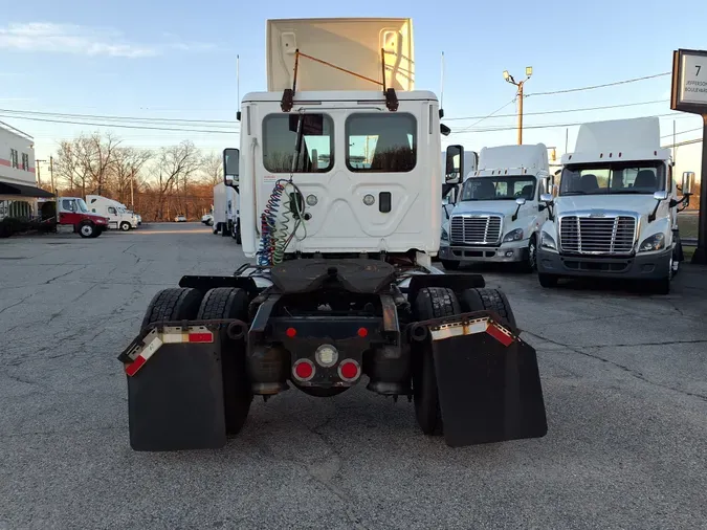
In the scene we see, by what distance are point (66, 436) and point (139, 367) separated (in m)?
1.20

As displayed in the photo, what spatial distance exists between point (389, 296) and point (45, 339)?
5362 millimetres

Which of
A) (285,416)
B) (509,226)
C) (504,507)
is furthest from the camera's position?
(509,226)

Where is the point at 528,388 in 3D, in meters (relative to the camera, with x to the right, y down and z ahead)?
(1.07, 0.75, 3.60)

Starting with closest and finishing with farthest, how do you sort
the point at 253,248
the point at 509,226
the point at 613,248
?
1. the point at 253,248
2. the point at 613,248
3. the point at 509,226

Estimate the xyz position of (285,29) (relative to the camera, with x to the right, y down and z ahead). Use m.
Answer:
(-0.75, -2.59, 6.47)

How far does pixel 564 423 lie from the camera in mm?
4434

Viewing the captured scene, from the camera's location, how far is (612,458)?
150 inches

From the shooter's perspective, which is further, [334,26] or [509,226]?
[509,226]

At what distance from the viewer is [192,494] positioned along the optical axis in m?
3.34

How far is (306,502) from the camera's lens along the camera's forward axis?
3240mm

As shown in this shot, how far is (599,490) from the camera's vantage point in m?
3.36

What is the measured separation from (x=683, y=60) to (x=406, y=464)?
1642cm

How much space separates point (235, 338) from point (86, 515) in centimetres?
121

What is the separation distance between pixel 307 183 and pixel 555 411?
300 cm

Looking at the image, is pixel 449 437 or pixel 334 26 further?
pixel 334 26

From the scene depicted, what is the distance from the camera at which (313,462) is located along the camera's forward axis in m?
3.77

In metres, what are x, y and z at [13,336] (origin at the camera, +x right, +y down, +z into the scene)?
(-4.39, 0.92, 7.57)

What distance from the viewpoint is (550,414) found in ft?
15.2

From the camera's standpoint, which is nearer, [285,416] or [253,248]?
[285,416]

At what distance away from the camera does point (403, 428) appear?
4305mm

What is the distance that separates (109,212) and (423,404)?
50.6m

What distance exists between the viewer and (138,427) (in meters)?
3.57
